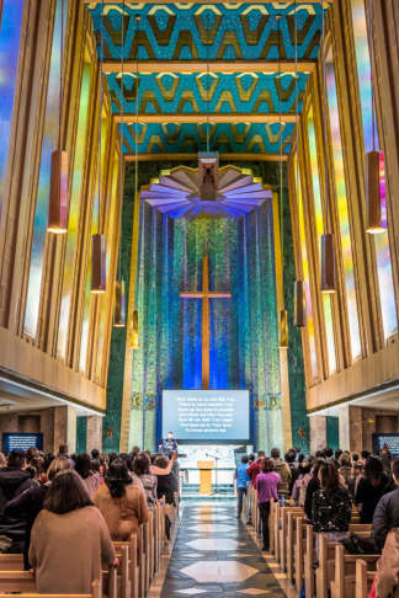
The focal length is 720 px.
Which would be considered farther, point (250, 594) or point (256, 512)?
point (256, 512)

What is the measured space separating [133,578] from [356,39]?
11.7 metres

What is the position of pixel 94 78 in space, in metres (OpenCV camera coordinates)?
(-2.57, -5.38, 18.00)

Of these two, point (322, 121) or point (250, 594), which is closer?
point (250, 594)

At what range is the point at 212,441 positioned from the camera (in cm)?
2276

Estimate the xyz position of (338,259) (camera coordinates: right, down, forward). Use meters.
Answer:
(3.21, -0.92, 16.75)

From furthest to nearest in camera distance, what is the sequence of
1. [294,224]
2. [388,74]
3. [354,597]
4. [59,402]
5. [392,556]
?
1. [294,224]
2. [59,402]
3. [388,74]
4. [354,597]
5. [392,556]

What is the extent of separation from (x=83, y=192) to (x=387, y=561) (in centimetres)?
1453

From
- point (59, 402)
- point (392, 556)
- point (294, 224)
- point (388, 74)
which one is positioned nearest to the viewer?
point (392, 556)

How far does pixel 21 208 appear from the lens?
11864 mm

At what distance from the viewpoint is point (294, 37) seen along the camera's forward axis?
17.4 metres

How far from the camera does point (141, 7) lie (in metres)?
16.2

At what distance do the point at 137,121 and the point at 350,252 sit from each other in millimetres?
7691

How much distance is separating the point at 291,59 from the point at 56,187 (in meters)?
12.3

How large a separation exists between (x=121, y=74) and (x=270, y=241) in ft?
27.9

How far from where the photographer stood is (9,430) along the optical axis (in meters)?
19.6

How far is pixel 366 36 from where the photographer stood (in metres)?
14.2

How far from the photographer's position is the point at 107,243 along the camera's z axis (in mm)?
20133

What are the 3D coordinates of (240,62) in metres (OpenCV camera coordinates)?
(1.02, -5.85, 18.28)

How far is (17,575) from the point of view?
442 centimetres

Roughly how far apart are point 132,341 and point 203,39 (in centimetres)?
752

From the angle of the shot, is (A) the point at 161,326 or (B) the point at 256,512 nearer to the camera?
(B) the point at 256,512

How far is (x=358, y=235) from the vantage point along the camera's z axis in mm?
14528
